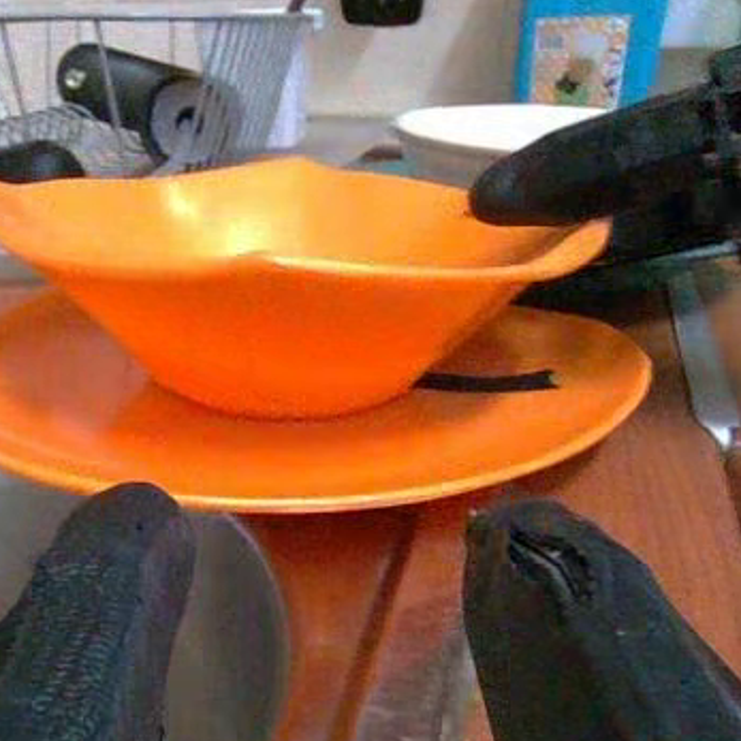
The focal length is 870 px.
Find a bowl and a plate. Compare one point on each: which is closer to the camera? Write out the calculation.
Bowl: pixel (282, 289), depth ≈ 19.0 cm
Plate: pixel (39, 391), depth ≈ 26.1 cm
Compare the depths: 19.0 < 26.1
Closer to the camera: bowl
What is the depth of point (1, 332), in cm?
29.0
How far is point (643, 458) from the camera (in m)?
0.262
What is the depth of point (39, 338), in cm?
29.4
